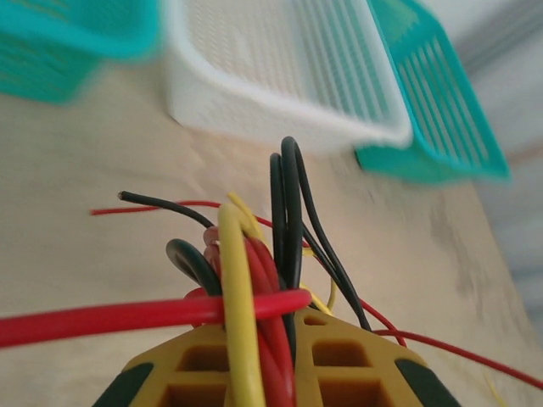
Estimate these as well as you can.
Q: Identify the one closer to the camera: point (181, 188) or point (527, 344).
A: point (181, 188)
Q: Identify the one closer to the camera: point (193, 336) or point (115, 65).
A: point (193, 336)
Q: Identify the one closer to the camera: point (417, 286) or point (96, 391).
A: point (96, 391)
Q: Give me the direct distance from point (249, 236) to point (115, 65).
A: 0.284 m
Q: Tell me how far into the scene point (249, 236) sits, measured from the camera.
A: 0.079 m
